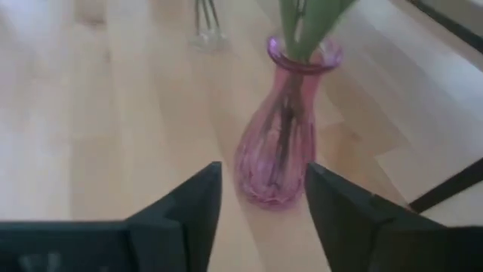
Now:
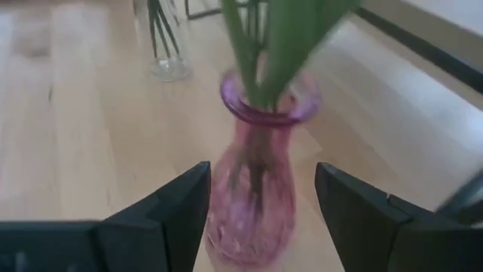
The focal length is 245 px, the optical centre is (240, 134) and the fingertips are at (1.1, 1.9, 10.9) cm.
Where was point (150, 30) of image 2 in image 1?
[195, 3]
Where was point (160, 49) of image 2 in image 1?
[202, 22]
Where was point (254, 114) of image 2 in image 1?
[291, 64]
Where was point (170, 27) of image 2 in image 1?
[213, 1]
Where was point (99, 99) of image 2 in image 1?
[148, 64]
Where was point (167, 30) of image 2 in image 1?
[209, 4]
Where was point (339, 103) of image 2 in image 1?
[366, 80]
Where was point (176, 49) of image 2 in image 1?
[217, 22]
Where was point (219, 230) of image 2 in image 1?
[249, 173]
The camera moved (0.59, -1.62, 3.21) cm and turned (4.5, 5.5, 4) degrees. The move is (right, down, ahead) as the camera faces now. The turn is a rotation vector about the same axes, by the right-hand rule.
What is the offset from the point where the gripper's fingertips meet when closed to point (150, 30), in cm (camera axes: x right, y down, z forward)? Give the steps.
Match in image 1: (195, 3)
Lens distortion: small
Without the rotation = (195, 3) rotated by (-4.5, -5.5, -4) degrees = (164, 28)
Shift in x = 164 − 150 = 14 px
Pixels from centre = 164 − 240 = -76 px
Depth = (focal length × move right − pixels from centre × move ahead) / shift = (245 × 0.59 − (-76) × 3.21) / 14 = (144.55 − (-243.96)) / 14 = 388.51 / 14 = 27.8 cm
Right of the camera = (x − centre x) × depth / focal length = (150 − 240) × 27.8 / 245 = -10.2 cm
Down from the camera = (y − centre y) × depth / focal length = (30 − 134) × 27.8 / 245 = -11.8 cm
Offset = (right, down, depth) − fingertips = (-10.2, -11.8, 27.8) − (1.1, 1.9, 10.9) = (-11.3, -13.7, 16.9) cm
Would the fingertips close on that exact spot? no
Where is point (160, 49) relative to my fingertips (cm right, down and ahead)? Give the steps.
Match in image 1: (202, 22)
Lens distortion: small
Without the rotation = (202, 22) rotated by (-4.5, -5.5, -4) degrees = (172, 46)
Shift in x = 172 − 160 = 12 px
Pixels from centre = 172 − 240 = -68 px
Depth = (focal length × move right − pixels from centre × move ahead) / shift = (245 × 0.59 − (-68) × 3.21) / 12 = (144.55 − (-218.28)) / 12 = 362.83 / 12 = 30.2 cm
Right of the camera = (x − centre x) × depth / focal length = (160 − 240) × 30.2 / 245 = -9.9 cm
Down from the camera = (y − centre y) × depth / focal length = (49 − 134) × 30.2 / 245 = -10.5 cm
Offset = (right, down, depth) − fingertips = (-9.9, -10.5, 30.2) − (1.1, 1.9, 10.9) = (-11.0, -12.4, 19.3) cm
Would the fingertips close on that exact spot? no
